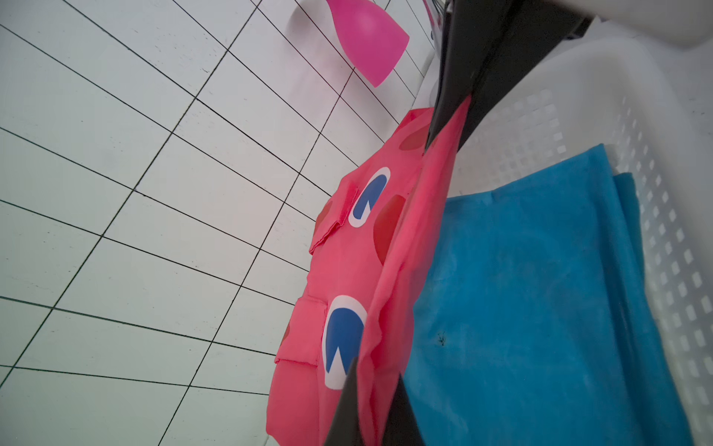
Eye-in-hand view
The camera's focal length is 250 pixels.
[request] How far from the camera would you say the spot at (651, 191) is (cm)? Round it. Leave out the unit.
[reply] 17
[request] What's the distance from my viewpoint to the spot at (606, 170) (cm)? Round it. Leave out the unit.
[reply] 20
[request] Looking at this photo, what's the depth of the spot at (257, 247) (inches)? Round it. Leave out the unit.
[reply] 15
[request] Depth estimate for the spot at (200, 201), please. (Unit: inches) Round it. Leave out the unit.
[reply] 13
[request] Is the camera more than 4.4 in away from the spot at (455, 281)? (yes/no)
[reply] yes
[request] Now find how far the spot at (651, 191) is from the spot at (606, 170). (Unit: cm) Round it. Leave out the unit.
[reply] 4
